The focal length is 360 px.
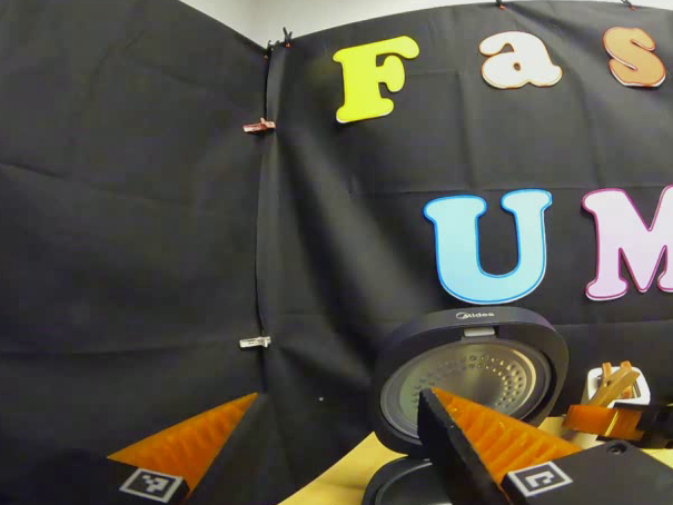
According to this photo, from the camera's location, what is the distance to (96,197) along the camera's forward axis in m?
0.629

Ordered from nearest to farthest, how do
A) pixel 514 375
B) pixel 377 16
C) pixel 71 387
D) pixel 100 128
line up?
pixel 514 375, pixel 71 387, pixel 100 128, pixel 377 16

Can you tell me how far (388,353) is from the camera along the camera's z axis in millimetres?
369

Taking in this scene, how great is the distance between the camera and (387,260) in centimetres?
98.1

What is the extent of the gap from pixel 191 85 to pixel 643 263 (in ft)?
4.439

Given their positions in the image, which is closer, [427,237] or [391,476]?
[391,476]

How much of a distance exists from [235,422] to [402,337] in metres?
0.267

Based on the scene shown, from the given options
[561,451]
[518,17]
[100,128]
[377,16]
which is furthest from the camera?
[377,16]

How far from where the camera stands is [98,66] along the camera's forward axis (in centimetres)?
59.5

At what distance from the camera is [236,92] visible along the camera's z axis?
1.035 meters

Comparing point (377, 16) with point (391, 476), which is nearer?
point (391, 476)

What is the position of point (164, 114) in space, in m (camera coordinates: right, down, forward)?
(-0.456, -0.405, 0.790)

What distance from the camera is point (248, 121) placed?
3.557 ft

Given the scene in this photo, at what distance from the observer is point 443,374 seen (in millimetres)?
392

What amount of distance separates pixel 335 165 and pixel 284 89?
1.360ft

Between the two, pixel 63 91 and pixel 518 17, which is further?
pixel 518 17

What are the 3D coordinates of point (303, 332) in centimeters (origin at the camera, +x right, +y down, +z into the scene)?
(-10.3, 28.1, 107.6)

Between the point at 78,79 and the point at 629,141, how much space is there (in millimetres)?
1380

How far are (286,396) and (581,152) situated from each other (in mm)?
1180

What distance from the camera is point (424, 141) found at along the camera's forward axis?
92.9 cm

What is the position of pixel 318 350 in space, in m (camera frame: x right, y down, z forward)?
(-0.055, 0.345, 1.059)

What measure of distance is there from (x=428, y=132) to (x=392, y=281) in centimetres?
48.7

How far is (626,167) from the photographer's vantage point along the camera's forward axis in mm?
673
